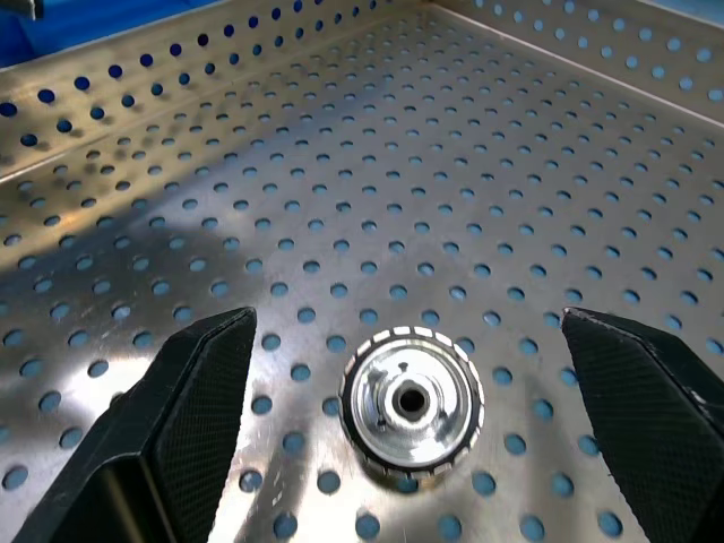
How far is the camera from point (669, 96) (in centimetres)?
24.0

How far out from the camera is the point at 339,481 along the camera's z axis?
0.407ft

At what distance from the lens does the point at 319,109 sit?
0.23 meters

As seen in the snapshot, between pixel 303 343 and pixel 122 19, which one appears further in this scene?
pixel 122 19

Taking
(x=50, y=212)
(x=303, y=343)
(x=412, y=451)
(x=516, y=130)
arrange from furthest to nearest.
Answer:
(x=516, y=130) > (x=50, y=212) > (x=303, y=343) > (x=412, y=451)

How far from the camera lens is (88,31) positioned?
18.8 cm

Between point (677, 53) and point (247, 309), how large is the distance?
0.27 metres

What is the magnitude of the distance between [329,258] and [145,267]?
2.76 inches

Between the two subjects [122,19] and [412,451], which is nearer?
[412,451]

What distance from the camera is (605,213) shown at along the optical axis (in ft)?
0.62

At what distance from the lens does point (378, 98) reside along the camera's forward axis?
239 millimetres

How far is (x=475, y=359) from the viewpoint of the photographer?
0.15 m

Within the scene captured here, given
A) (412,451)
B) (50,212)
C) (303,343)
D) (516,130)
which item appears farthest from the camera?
(516,130)

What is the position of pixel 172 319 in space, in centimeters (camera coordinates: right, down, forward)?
(-6.3, 1.6, 15.5)

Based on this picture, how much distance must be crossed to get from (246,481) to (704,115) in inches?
10.97

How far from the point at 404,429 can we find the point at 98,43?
204 mm

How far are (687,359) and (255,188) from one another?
166 mm

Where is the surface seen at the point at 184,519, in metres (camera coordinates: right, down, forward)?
(-0.024, 0.035, 0.063)

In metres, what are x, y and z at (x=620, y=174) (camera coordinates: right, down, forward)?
(0.124, -0.046, 0.205)

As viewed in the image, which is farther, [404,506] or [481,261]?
[481,261]

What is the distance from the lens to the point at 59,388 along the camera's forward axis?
13.8 cm

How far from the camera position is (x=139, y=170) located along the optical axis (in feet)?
0.66

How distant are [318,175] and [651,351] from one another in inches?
6.10
